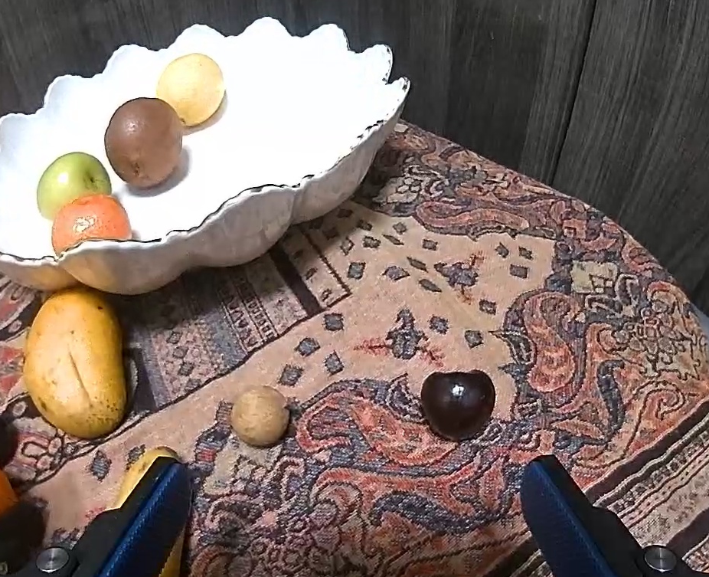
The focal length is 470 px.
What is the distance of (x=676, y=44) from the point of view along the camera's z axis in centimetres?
20.7

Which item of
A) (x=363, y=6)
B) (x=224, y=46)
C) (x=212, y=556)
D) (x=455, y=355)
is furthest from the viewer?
(x=363, y=6)

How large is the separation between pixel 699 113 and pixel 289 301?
0.267 m

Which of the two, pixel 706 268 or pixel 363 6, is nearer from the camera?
pixel 706 268

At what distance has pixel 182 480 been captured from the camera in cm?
10.3

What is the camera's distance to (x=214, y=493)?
0.527ft

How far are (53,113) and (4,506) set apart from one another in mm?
293

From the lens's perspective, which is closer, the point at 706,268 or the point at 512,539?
the point at 512,539

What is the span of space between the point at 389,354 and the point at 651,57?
9.66 inches

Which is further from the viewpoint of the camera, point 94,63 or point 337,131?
point 94,63

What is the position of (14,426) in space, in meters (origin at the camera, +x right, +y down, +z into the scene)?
(-0.163, 0.062, 0.177)

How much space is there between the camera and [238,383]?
19.5 cm

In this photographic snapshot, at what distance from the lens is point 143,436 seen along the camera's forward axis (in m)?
0.176

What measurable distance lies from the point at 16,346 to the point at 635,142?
0.399 m

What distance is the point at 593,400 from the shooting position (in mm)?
183

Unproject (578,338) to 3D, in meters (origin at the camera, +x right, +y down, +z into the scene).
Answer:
(0.106, 0.022, 0.206)

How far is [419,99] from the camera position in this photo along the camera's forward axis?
1.374ft

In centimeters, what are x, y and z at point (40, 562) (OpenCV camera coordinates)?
(-5.8, 4.8, 6.1)

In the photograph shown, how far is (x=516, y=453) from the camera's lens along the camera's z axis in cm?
16.9

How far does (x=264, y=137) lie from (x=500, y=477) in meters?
0.267

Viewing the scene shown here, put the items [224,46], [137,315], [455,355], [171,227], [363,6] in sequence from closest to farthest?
[455,355]
[137,315]
[171,227]
[224,46]
[363,6]

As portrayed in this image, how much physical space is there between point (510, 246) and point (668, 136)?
0.459 feet

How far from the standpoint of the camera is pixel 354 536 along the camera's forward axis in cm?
14.8
